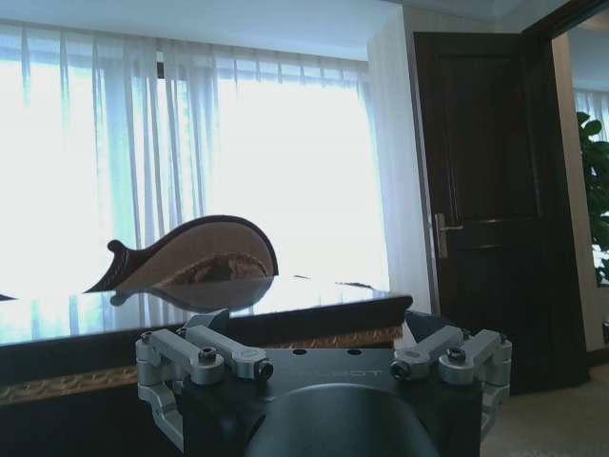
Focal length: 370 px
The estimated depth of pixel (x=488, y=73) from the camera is 1989 millimeters.
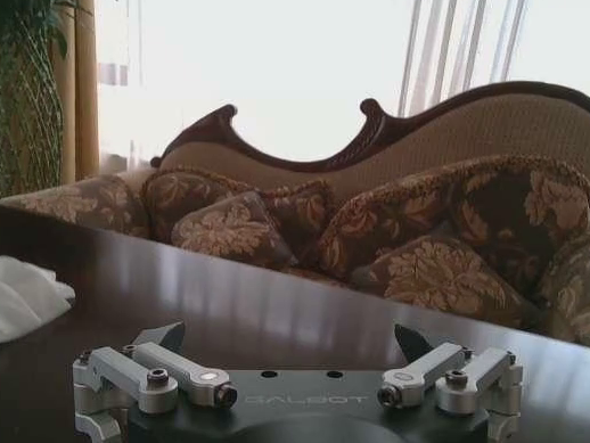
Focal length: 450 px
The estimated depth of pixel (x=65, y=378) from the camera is 279 millimeters.
